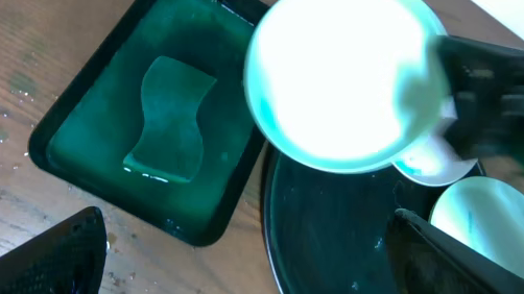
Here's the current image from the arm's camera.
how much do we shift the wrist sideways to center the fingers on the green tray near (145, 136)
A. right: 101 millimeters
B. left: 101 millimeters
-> B.
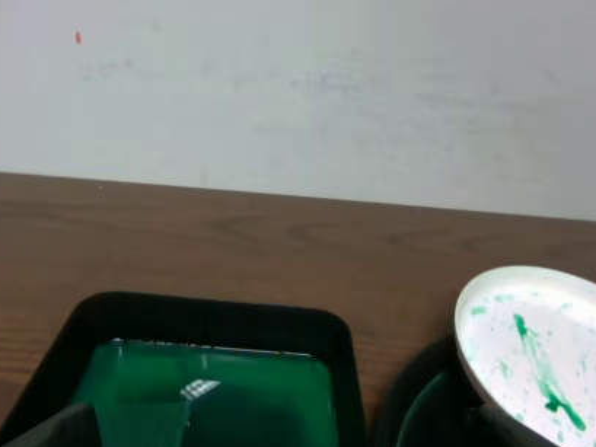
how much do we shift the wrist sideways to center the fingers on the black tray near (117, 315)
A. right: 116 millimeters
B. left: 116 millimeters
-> B.
